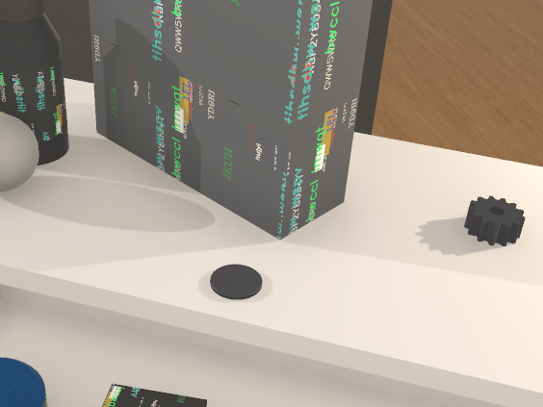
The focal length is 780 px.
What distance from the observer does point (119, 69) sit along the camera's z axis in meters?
0.45

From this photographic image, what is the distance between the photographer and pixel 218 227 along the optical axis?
1.366ft

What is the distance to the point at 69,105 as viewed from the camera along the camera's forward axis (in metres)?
0.52

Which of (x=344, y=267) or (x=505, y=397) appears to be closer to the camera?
(x=505, y=397)

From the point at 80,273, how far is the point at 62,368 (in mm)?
281

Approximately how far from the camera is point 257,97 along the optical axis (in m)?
0.38

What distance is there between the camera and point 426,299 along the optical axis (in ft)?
1.24

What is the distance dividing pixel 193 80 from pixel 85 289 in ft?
0.40

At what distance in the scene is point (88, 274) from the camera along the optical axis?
37.6 cm

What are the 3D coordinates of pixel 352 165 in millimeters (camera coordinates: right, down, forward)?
(51, -24, 483)

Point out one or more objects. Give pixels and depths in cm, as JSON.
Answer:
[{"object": "bottle", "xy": [24, 63], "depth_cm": 42.1}, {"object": "gear", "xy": [494, 220], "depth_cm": 41.6}, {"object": "coin", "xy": [236, 282], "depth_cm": 37.5}]

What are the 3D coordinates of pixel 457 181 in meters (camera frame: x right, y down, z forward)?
(0.114, -0.014, 0.475)

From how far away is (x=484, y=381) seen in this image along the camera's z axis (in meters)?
0.34

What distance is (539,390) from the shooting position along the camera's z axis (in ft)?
1.09

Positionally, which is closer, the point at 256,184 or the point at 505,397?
the point at 505,397

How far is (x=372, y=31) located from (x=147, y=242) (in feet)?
2.38

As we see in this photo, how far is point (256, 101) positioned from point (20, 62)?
0.447 feet
